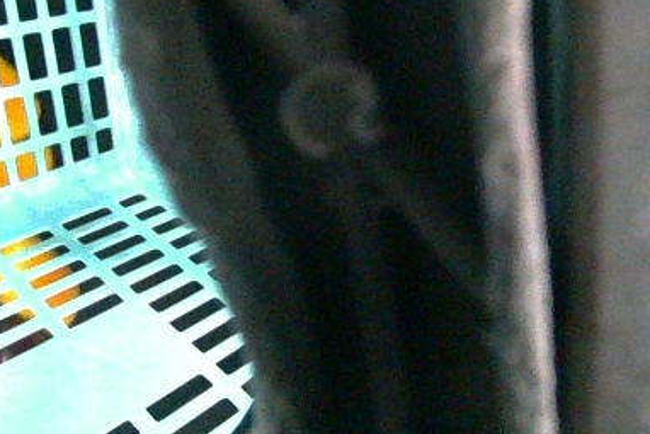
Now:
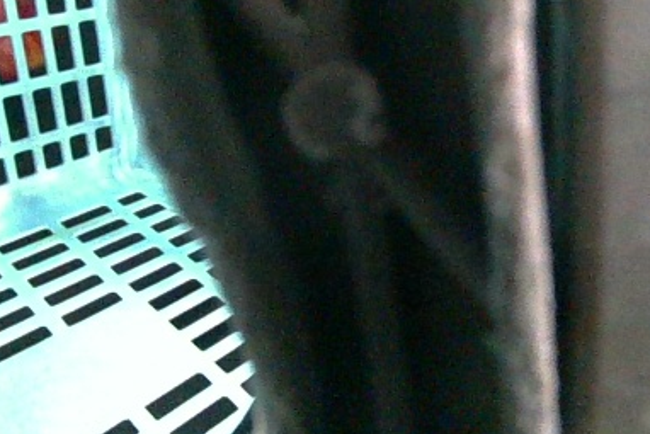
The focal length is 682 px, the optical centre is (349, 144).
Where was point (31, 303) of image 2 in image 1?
[32, 305]
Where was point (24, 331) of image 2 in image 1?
[25, 333]
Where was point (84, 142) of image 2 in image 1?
[84, 144]
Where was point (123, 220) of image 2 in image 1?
[124, 222]
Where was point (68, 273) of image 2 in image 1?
[69, 275]
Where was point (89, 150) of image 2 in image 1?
[90, 152]
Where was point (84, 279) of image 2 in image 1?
[85, 281]
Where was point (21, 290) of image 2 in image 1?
[22, 292]
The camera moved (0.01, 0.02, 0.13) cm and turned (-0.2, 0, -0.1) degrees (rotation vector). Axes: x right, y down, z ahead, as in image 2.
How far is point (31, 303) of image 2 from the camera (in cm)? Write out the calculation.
In image 1: (32, 305)
Lens distortion: small
Corrected for the turn = (32, 305) rotated by (0.2, 0, 0.1) degrees = (32, 302)
Disparity in x = 32 - 31 = 1 px, too small to triangulate
Depth by eye ~ 26.7 cm
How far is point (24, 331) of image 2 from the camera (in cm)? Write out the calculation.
In image 1: (25, 333)
Lens distortion: small
Corrected for the turn = (25, 333) rotated by (0.2, 0, 0.1) degrees = (25, 330)
Disparity in x = 25 - 24 = 1 px, too small to triangulate
Depth by eye ~ 25.3 cm
